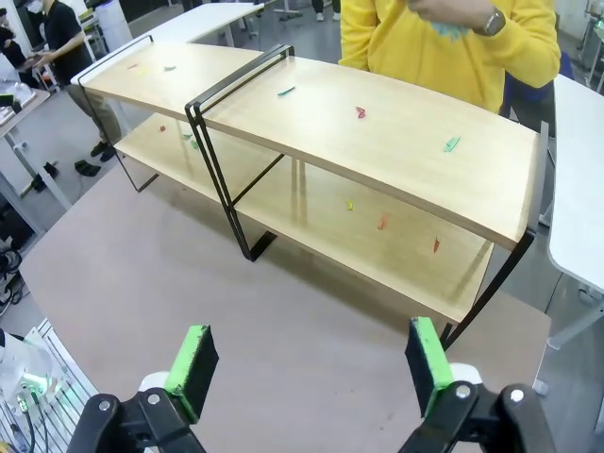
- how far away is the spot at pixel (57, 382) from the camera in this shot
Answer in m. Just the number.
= 0.656
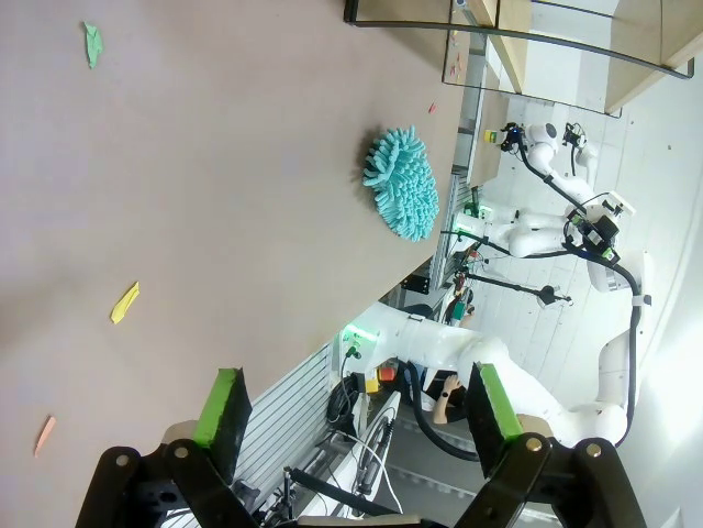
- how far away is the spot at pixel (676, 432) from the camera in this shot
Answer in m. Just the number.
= 2.341
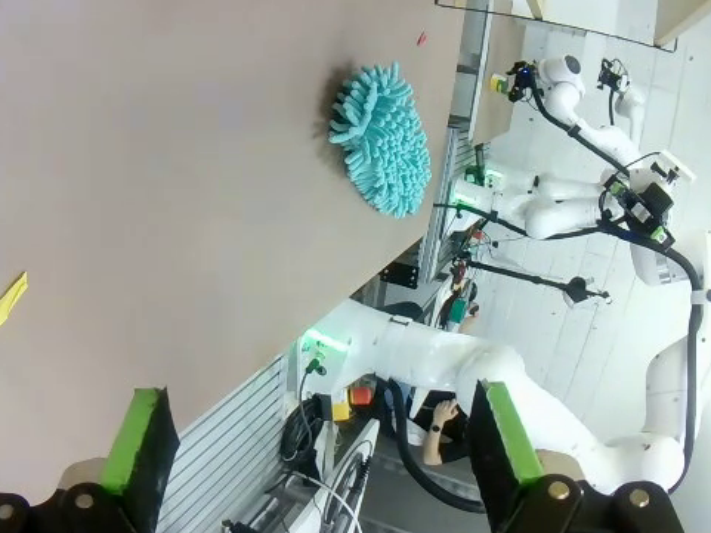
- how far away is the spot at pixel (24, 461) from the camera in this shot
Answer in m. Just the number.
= 0.252
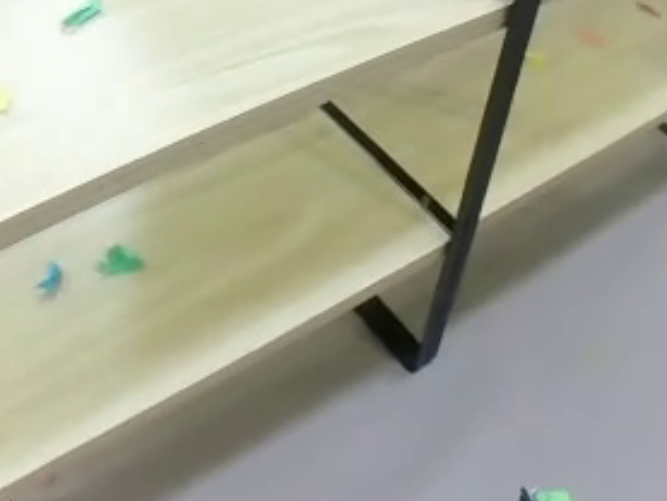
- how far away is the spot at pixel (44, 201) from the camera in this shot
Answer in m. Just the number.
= 0.308
